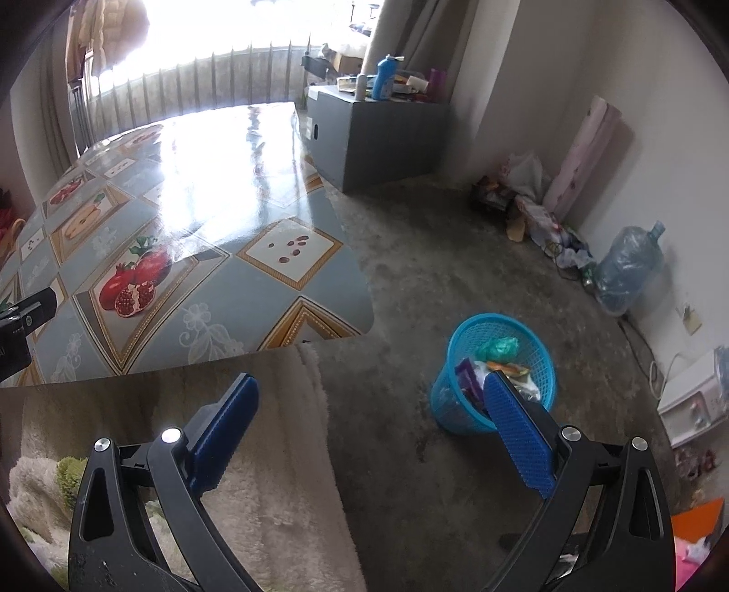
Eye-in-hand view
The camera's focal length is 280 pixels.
For this image, determine the depth of the spot at (389, 262).
a. 144.6 centimeters
b. 85.9 centimeters
b

I need the actual distance from the spot at (415, 162) to the spot at (389, 262), not the on-screen one.
a. 128.5 centimeters
b. 270.5 centimeters
c. 61.1 centimeters
c

Tell me the distance from the camera to the spot at (508, 472).
a. 29.3 centimeters
b. 52.4 centimeters
b

Tell me the distance from the viewpoint to the spot at (371, 114).
a. 82.8 centimeters
b. 55.8 centimeters
a

Is the spot at (415, 162) farther from the camera than the spot at (477, 281)?
a. No
b. Yes
b

